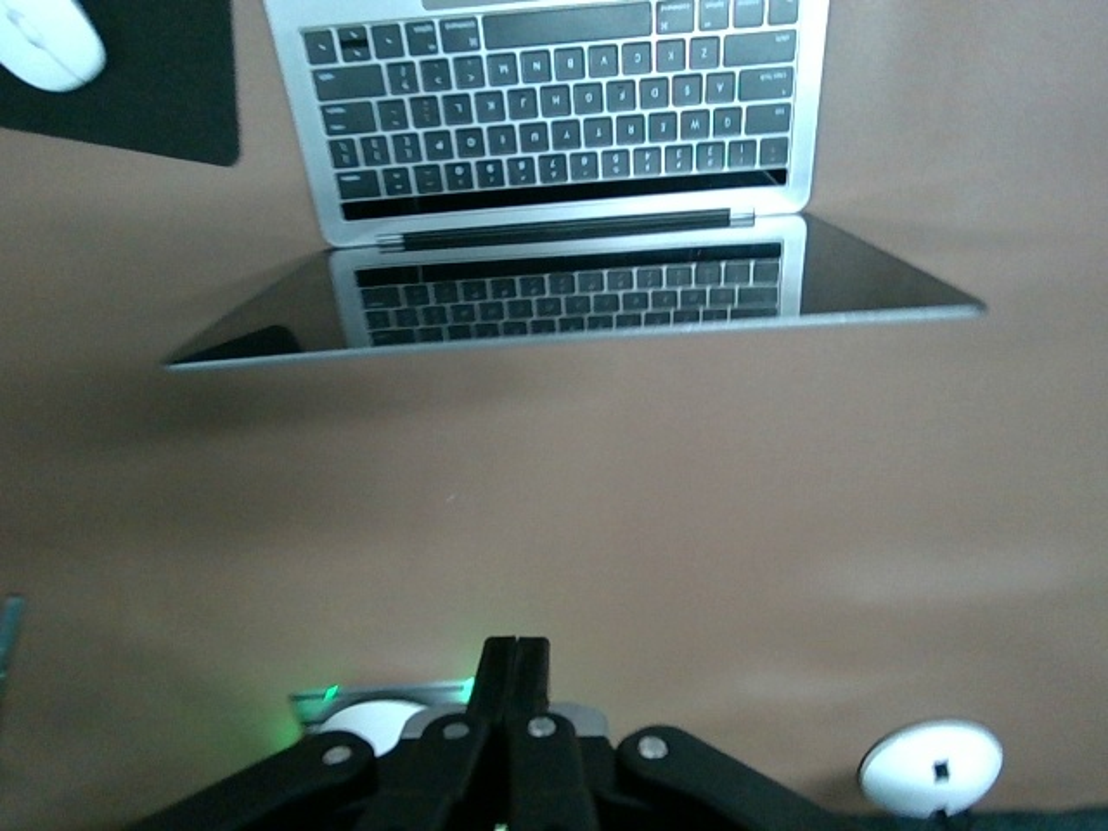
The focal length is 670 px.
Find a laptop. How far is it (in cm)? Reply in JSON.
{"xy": [532, 168], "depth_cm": 40.0}
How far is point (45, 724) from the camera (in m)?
0.651
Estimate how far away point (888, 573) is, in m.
0.567
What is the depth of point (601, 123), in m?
0.388
